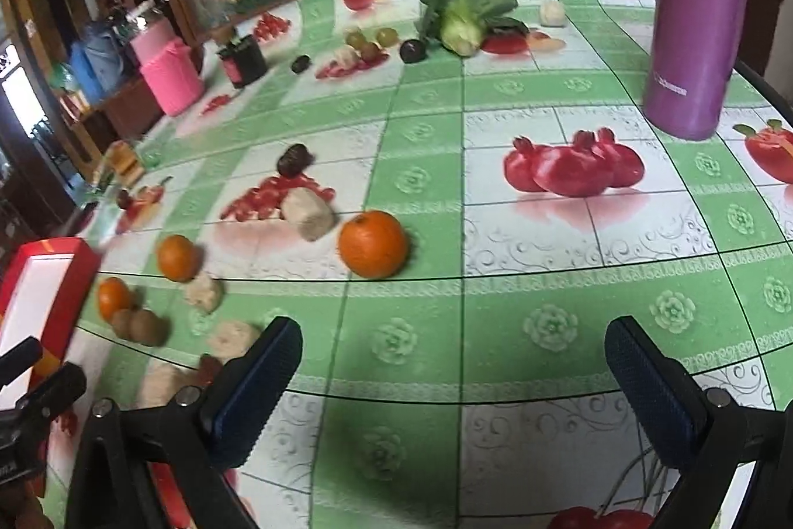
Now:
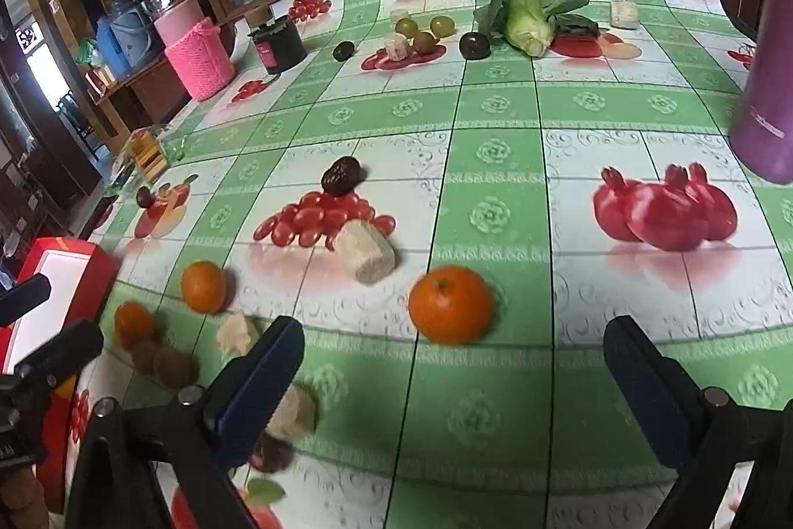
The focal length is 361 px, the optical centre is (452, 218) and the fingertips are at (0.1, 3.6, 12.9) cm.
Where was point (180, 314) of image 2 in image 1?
[155, 288]
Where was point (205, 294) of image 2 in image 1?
[177, 261]
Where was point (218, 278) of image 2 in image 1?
[188, 250]
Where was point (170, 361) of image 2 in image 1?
[146, 324]
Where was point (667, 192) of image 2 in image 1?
[573, 151]
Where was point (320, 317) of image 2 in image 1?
[271, 271]
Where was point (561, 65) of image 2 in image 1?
[488, 61]
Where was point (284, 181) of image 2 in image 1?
[246, 172]
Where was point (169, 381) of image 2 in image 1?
[145, 340]
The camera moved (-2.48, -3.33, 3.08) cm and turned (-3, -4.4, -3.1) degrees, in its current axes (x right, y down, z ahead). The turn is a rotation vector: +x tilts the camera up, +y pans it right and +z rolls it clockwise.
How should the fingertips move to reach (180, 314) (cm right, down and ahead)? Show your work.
Same point in image 1: (155, 288)
Lens distortion: too large to triangulate
Estimated depth: about 17.6 cm
Right of the camera: about -17.4 cm
Down from the camera: about 6.2 cm
Offset = (right, down, depth) - fingertips = (-17.4, 6.2, 17.6) - (0.1, 3.6, 12.9) = (-17.5, 2.6, 4.7) cm
Between the fingers? no
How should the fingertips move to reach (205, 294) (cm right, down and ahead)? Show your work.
Same point in image 1: (177, 261)
Lens distortion: too large to triangulate
Estimated depth: about 16.0 cm
Right of the camera: about -13.5 cm
Down from the camera: about 4.2 cm
Offset = (right, down, depth) - fingertips = (-13.5, 4.2, 16.0) - (0.1, 3.6, 12.9) = (-13.6, 0.6, 3.1) cm
Between the fingers? no
